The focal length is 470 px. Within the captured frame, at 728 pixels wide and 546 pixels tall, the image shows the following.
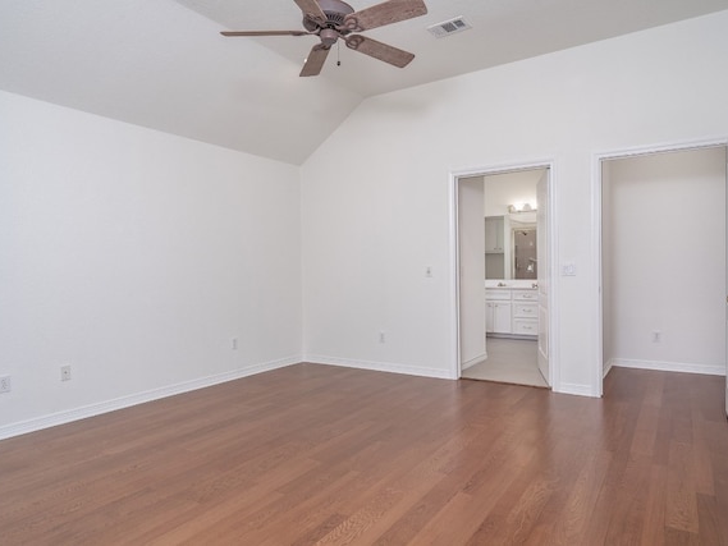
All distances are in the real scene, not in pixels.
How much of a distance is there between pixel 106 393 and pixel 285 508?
2.46m

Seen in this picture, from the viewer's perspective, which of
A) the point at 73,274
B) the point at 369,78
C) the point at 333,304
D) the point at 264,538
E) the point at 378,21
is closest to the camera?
the point at 264,538

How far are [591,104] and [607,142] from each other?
0.38 meters

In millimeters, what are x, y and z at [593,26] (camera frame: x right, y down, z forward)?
(1868, -2013, 3767)

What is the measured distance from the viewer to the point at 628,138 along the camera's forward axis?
394cm

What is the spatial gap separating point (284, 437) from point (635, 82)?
13.3ft

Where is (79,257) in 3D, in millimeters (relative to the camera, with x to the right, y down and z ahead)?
(-2310, -125, 3825)

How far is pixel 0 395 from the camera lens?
3376 mm

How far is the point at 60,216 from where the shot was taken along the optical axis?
3.71m

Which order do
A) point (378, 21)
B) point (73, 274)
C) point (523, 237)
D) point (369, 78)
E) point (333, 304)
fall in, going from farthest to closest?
point (523, 237) > point (333, 304) > point (369, 78) > point (73, 274) > point (378, 21)

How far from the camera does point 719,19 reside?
3.59 m

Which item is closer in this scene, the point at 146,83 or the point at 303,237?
the point at 146,83

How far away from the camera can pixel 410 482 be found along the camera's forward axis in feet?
8.37

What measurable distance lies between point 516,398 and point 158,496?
2.94m

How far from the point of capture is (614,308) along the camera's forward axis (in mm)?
5370

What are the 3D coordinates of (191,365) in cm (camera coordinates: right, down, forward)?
(-172, 92, 467)

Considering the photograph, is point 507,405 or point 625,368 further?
point 625,368

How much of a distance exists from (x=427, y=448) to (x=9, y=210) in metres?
3.43

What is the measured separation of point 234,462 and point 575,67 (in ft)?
14.0

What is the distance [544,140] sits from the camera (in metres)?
4.33

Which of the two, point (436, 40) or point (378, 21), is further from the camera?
point (436, 40)

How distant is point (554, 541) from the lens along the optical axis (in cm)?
197

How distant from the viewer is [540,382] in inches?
180
